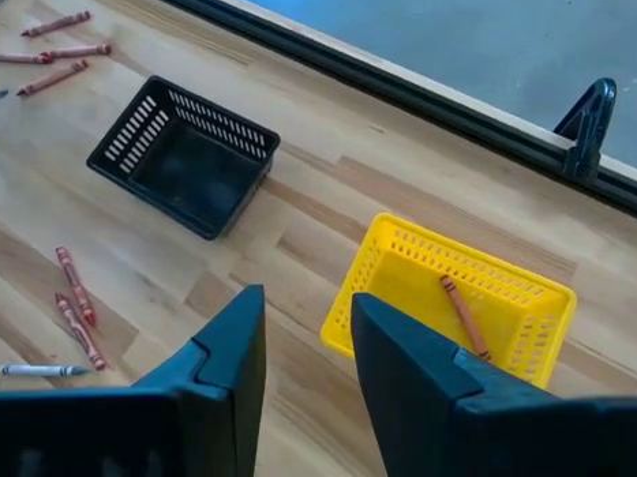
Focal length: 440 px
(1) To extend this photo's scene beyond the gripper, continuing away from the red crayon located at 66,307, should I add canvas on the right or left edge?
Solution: right
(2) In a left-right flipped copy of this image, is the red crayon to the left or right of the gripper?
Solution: right
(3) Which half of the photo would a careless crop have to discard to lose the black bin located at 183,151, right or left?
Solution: left
